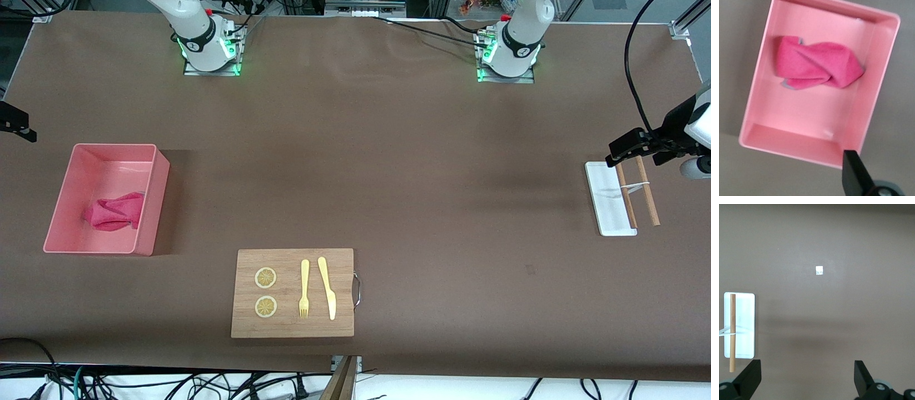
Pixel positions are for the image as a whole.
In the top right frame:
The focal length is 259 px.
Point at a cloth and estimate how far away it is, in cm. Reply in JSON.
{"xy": [818, 64], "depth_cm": 53.1}
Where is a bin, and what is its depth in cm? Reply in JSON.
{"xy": [802, 142], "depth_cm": 57.2}
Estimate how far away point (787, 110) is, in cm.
60.5
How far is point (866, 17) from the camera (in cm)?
55.0
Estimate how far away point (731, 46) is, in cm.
58.2
